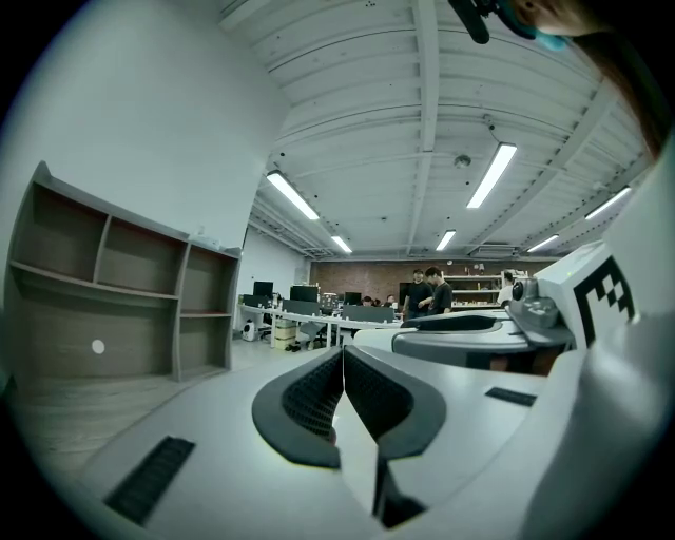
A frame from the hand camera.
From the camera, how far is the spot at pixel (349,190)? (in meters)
The camera sees the spot at pixel (349,190) at a depth of 2.57 m.

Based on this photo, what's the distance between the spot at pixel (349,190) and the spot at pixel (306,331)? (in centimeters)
The 3D distance between the spot at pixel (349,190) and the spot at pixel (306,331) comes to 285 cm.

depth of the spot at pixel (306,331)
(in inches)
The estimated depth of the spot at pixel (306,331) from the camera is 123 in.

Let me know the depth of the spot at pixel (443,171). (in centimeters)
The distance between the lens and the spot at pixel (443,171) is 183 cm.

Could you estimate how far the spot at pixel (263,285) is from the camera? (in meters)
The estimated depth of the spot at pixel (263,285) from the camera is 3.35 m.

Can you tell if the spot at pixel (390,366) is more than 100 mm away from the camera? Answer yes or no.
No

